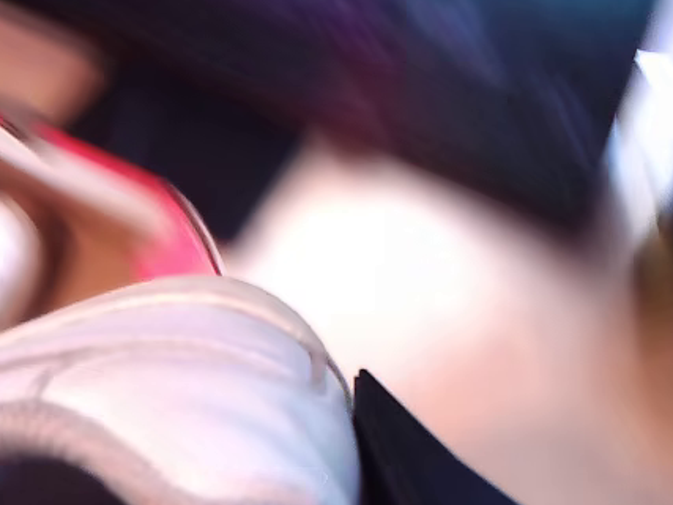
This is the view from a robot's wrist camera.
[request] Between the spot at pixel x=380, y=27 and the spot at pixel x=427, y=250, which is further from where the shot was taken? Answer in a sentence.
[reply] The spot at pixel x=427, y=250 is farther.
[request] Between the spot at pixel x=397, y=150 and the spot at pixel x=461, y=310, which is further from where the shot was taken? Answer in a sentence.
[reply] The spot at pixel x=461, y=310 is farther.
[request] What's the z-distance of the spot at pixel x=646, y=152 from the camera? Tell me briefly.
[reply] Looks like 43.9 cm.
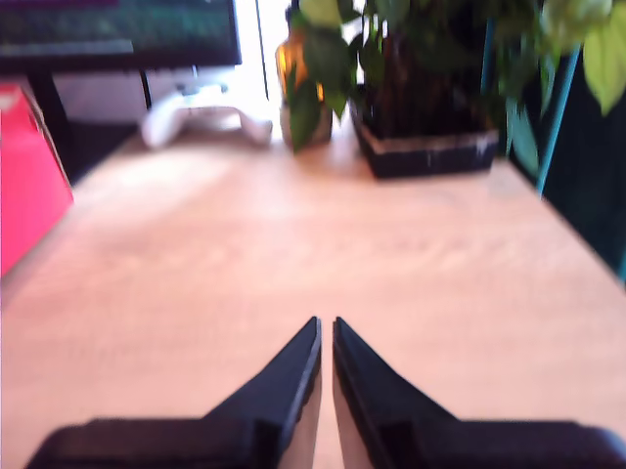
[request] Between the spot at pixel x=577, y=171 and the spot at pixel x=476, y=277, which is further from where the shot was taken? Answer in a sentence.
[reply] The spot at pixel x=577, y=171 is farther.
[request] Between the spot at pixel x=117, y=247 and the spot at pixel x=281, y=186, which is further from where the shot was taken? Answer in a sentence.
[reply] The spot at pixel x=281, y=186 is farther.
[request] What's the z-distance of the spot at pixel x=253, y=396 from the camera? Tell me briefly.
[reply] Looks like 8.6 cm.
